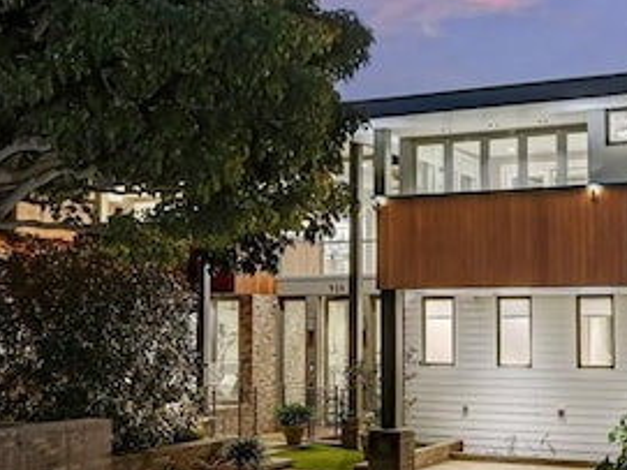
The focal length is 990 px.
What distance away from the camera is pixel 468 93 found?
49.2ft

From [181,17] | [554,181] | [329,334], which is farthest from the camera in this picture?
[329,334]

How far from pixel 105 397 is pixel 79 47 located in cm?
638

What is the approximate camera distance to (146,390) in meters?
14.5

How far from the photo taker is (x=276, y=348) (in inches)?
862

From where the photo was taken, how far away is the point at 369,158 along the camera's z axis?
2075cm

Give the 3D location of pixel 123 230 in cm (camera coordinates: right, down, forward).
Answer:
(-253, -5, 1347)

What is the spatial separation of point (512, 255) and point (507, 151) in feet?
9.30

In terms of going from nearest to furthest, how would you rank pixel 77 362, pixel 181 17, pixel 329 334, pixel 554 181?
pixel 181 17
pixel 77 362
pixel 554 181
pixel 329 334

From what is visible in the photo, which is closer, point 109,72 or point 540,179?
point 109,72

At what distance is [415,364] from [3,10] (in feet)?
39.0

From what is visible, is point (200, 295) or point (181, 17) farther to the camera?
point (200, 295)

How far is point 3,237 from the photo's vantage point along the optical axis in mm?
18241

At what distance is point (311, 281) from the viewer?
2197cm

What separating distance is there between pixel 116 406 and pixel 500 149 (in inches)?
309

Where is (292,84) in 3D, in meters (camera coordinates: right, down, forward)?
(-0.20, -1.53, 10.18)

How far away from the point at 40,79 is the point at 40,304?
580 centimetres

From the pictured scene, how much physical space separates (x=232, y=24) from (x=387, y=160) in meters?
7.49

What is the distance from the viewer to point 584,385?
686 inches

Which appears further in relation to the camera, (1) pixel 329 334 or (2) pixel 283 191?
(1) pixel 329 334

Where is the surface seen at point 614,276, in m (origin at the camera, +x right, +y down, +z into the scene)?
(4.37, 0.61, 14.03)

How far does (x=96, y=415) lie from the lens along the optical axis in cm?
1378

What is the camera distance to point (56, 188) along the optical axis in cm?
1384
